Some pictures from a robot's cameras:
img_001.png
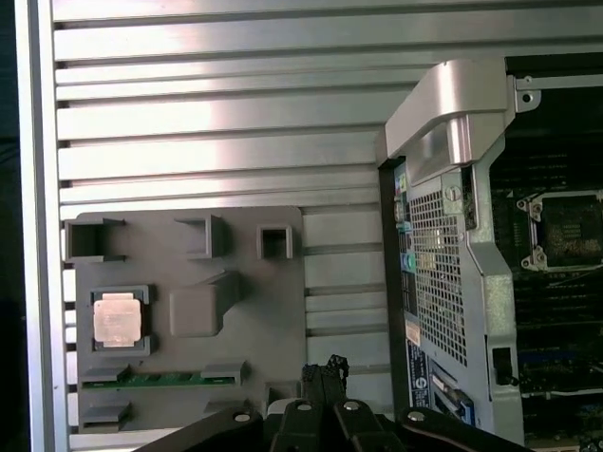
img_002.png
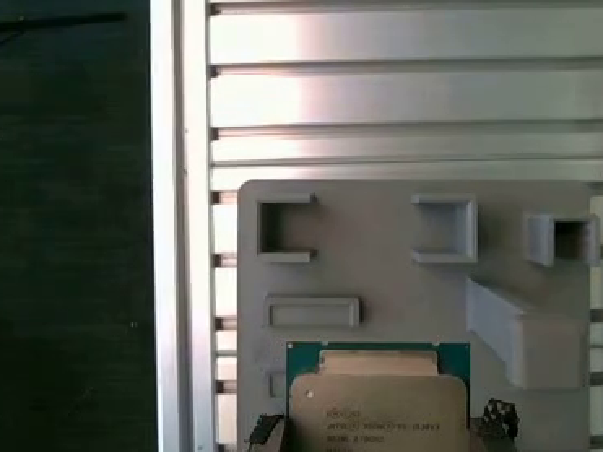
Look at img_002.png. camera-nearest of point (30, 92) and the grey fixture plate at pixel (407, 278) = grey fixture plate at pixel (407, 278)
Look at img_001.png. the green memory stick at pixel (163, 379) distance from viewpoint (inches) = 13
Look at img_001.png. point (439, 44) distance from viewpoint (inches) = 15
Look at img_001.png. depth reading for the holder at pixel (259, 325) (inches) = 14
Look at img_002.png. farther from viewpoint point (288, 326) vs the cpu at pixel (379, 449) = point (288, 326)
